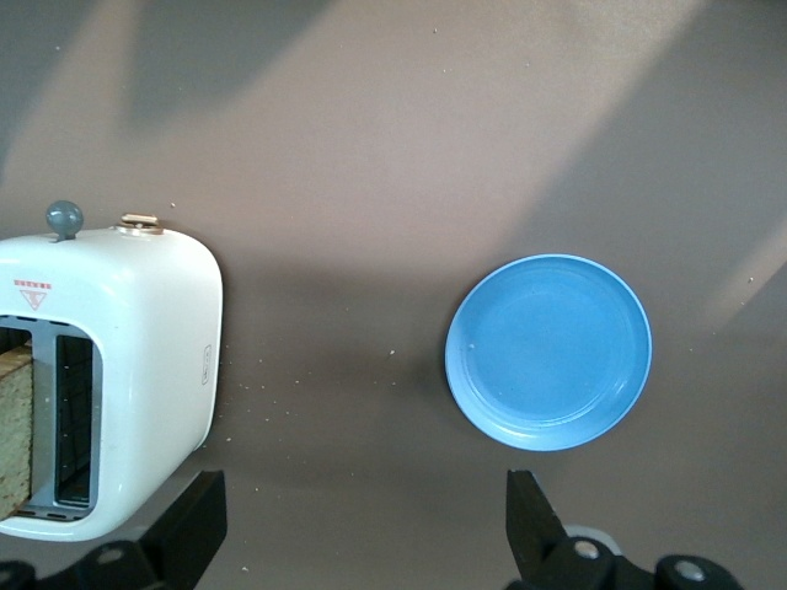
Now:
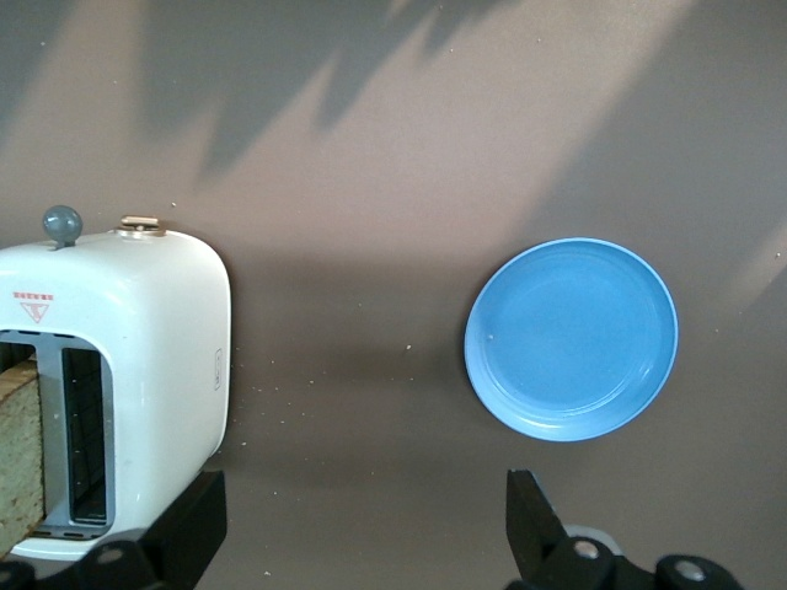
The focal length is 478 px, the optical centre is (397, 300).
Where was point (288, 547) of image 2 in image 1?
[267, 543]
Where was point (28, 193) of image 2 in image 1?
[34, 188]
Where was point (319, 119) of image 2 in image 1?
[315, 130]
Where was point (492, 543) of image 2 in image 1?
[466, 549]
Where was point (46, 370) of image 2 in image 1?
[40, 355]
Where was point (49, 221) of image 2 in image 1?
[52, 215]
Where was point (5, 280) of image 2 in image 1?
[7, 268]
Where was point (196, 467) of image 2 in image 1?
[179, 459]
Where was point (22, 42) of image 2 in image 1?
[38, 45]
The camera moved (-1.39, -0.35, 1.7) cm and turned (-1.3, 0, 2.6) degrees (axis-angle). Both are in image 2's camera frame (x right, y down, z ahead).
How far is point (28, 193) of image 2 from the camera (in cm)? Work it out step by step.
Match in image 1: (34, 188)
Lens distortion: small
Without the rotation = (34, 188) rotated by (1.3, 0, -2.6) degrees = (27, 193)
Parallax in x = 27 - 28 = -1 px, too small to triangulate
Depth: about 44.0 cm
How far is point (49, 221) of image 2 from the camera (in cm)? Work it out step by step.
Match in image 1: (52, 215)
Lens distortion: small
Without the rotation = (52, 215) rotated by (1.3, 0, -2.6) degrees = (47, 220)
Parallax in x = 47 - 49 = -2 px, too small to triangulate
Depth: about 30.2 cm
